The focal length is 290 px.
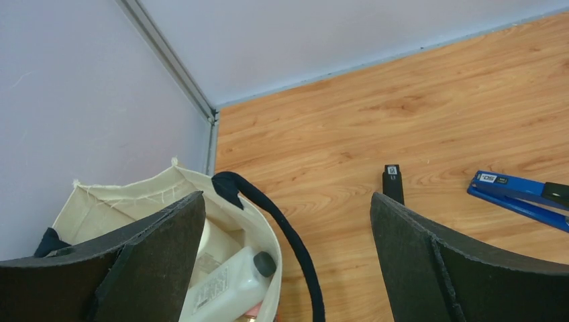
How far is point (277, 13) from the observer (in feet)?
1.988

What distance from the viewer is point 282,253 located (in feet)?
1.625

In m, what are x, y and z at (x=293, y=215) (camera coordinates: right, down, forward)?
(0.007, 0.093, 0.530)

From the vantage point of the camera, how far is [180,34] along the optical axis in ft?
2.059

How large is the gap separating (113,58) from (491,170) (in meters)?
0.659

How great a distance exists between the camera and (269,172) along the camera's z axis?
0.599 m

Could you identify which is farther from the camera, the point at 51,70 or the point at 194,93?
the point at 194,93

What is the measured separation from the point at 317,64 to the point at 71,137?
53.0 centimetres

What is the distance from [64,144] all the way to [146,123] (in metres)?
0.177

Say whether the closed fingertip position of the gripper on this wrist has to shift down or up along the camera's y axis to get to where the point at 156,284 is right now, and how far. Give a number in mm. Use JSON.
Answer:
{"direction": "down", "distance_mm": 22}

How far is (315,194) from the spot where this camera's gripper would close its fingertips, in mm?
396

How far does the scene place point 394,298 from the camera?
0.375ft

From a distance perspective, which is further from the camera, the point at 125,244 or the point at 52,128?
the point at 52,128

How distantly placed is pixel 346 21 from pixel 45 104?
56.0 centimetres

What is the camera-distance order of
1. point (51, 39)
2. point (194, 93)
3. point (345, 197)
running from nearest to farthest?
point (51, 39) < point (345, 197) < point (194, 93)

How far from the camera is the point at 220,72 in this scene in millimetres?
711

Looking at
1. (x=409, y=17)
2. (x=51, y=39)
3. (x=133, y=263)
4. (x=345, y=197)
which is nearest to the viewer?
(x=133, y=263)

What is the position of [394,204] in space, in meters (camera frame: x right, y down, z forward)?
(0.044, 0.017, 0.122)

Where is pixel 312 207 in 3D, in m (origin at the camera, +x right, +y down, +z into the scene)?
(0.041, 0.079, 0.528)

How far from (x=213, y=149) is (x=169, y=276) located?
612mm

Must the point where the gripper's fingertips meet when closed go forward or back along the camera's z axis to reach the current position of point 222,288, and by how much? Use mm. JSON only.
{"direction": "forward", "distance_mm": 258}

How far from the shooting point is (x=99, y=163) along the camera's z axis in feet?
1.357

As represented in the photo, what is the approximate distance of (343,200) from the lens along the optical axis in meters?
0.518

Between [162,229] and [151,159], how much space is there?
1.571ft

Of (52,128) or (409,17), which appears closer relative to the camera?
(52,128)

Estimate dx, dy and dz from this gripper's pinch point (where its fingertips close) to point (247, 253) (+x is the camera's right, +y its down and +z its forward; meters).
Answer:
(-0.060, 0.114, 0.274)

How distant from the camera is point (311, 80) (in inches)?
28.63
